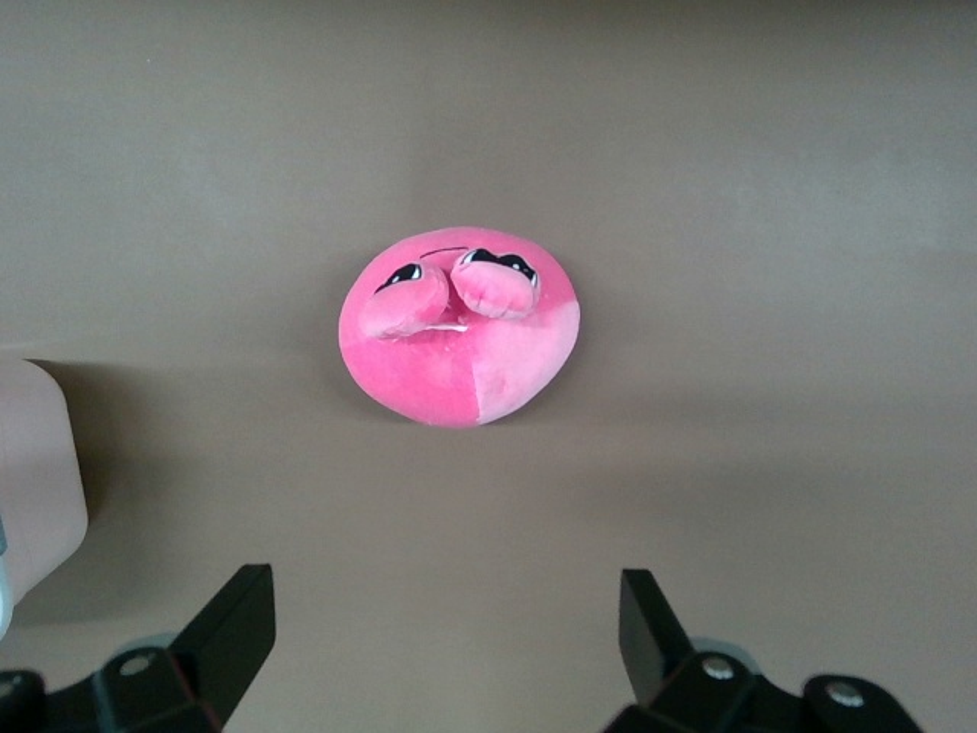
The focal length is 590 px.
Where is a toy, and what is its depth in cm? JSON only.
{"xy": [460, 321], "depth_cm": 39.0}
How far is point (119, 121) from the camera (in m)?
0.51
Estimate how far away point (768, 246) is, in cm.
53.4
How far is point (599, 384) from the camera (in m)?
0.55
